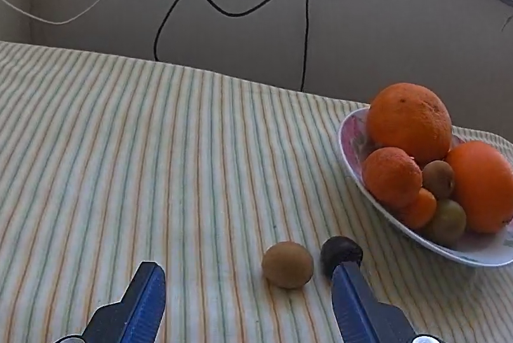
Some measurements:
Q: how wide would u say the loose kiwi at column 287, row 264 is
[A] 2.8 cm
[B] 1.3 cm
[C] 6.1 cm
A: A
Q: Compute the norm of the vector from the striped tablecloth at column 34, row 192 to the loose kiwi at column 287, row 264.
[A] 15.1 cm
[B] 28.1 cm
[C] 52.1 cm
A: A
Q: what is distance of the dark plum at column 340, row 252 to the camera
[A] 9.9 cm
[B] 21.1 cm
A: B
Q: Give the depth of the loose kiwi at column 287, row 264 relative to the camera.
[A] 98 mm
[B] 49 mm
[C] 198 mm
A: C
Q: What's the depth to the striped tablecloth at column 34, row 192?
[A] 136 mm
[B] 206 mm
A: B
